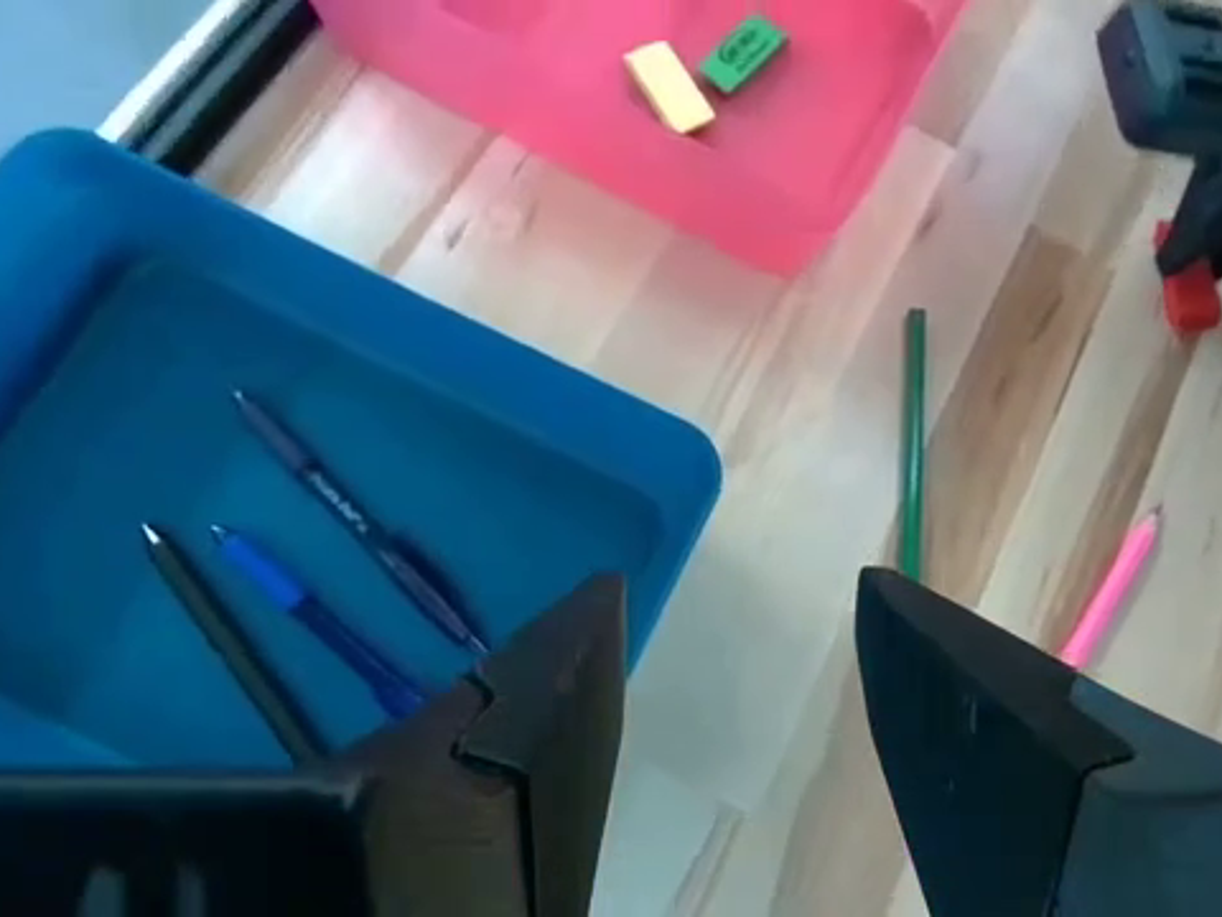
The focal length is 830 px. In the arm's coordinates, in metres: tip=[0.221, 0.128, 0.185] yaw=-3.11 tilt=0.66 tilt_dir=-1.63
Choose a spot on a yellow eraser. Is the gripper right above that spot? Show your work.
Yellow eraser: pixel (670, 85)
Where the gripper would land: (670, 684)
Error right in the picture ≈ -0.002 m
Error up in the picture ≈ 0.255 m
Picture right, in the arm's axes = (cos(yaw), sin(yaw)) = (cos(-3.11), sin(-3.11)) = (-1.000, -0.032)
Picture up, in the arm's axes = (-sin(yaw), cos(yaw)) = (0.032, -1.000)
Move = error right × picture right + error up × picture up = -0.002 × (-1.000, -0.032) + 0.255 × (0.032, -1.000) = (0.010, -0.255) m
New position = tip + move = (0.221, 0.128) + (0.010, -0.255) = (0.231, -0.127) m
Length of the move = √(0.010² + (-0.255)²) = 0.255 m
Lined up (within 0.02 m)? 0.255 ≥ 0.02, so no
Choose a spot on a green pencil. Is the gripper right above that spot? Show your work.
Green pencil: pixel (910, 434)
Where the gripper would land: (670, 684)
Error right in the picture ≈ 0.097 m
Error up in the picture ≈ 0.098 m
Picture right, in the arm's axes = (cos(yaw), sin(yaw)) = (cos(-3.11), sin(-3.11)) = (-1.000, -0.032)
Picture up, in the arm's axes = (-sin(yaw), cos(yaw)) = (0.032, -1.000)
Move = error right × picture right + error up × picture up = 0.097 × (-1.000, -0.032) + 0.098 × (0.032, -1.000) = (-0.094, -0.101) m
New position = tip + move = (0.221, 0.128) + (-0.094, -0.101) = (0.127, 0.027) m
Length of the move = √((-0.094)² + (-0.101)²) = 0.138 m
Lined up (within 0.02 m)? 0.138 ≥ 0.02, so no
